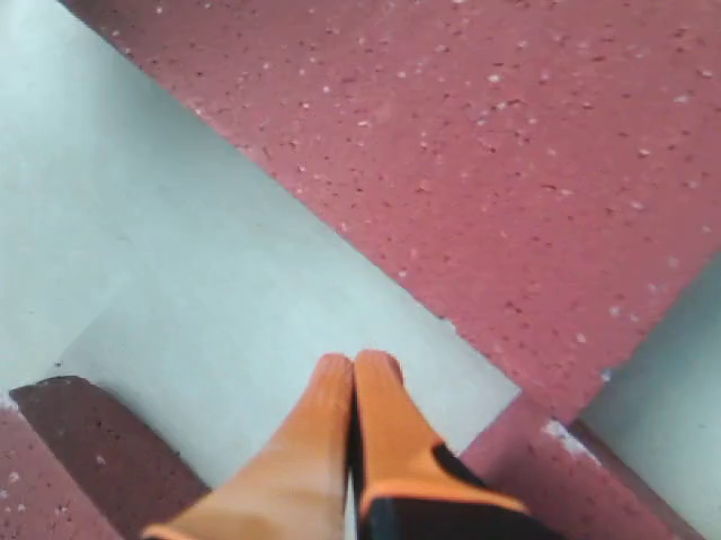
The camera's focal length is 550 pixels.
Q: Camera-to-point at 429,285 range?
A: approx. 0.158 m
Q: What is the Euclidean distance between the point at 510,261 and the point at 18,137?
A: approx. 0.215 m
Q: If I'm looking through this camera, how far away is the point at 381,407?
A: approx. 0.091 m
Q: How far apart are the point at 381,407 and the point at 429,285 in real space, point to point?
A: approx. 0.070 m
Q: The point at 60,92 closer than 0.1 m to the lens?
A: no
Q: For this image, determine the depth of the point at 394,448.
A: approx. 0.080 m
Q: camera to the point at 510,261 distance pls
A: approx. 0.153 m
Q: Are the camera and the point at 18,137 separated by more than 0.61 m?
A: no
